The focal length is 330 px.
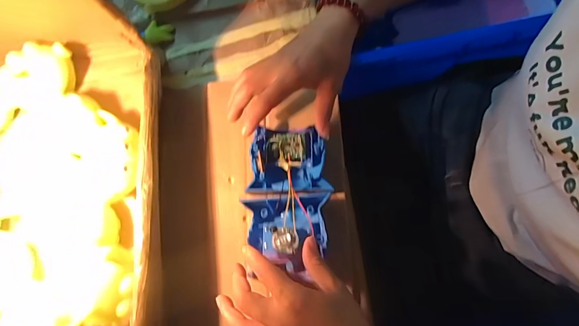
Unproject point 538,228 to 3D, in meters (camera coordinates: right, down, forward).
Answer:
(0.236, 0.062, 0.309)

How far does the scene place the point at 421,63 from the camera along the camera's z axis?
1.716ft

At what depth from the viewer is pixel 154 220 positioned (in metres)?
0.330

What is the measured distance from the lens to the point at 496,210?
1.308 feet

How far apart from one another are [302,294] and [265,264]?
43mm

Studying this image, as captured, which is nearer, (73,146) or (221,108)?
(221,108)

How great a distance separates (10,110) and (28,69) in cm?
6.4

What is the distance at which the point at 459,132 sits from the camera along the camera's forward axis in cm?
46.3

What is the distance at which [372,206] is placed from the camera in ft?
1.854

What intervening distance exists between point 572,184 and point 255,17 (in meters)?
0.390

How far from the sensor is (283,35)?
0.432 metres

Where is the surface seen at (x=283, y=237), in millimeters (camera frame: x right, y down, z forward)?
(-6, 73, 324)

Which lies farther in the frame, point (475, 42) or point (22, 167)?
point (475, 42)

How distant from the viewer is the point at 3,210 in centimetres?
41.6

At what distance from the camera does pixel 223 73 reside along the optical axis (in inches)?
17.16

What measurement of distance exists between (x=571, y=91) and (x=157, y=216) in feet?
1.207

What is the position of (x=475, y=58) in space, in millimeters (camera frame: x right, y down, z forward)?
(291, -163, 510)

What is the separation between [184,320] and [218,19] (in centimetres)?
38.2

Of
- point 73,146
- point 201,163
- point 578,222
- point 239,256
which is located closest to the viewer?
point 578,222

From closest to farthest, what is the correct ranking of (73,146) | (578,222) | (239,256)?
(578,222)
(239,256)
(73,146)

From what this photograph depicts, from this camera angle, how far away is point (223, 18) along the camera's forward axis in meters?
0.454

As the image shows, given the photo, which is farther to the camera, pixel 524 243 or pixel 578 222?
pixel 524 243

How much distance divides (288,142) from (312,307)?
180 millimetres
